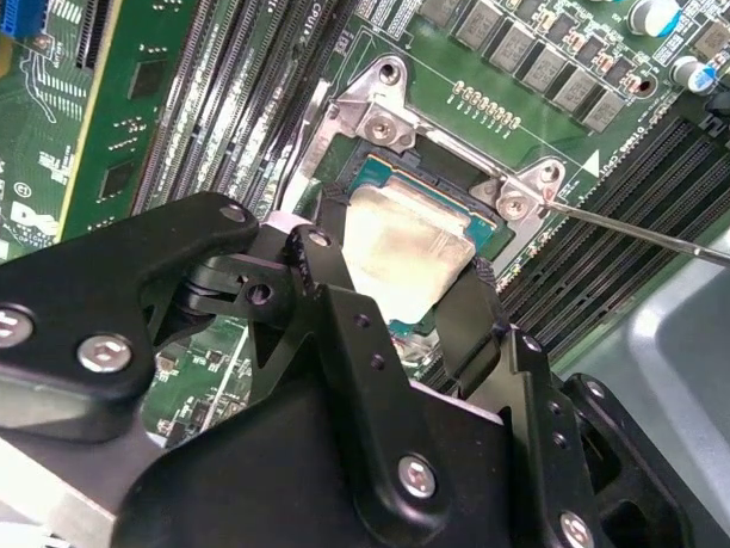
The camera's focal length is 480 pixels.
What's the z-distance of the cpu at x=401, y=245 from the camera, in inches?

5.6 in

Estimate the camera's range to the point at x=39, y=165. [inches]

5.7 in

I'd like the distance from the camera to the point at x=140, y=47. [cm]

10.2 cm

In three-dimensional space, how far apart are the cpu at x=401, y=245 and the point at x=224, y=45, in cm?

7.2 cm

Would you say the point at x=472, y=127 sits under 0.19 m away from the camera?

Yes

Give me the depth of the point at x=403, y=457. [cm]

6.3 cm

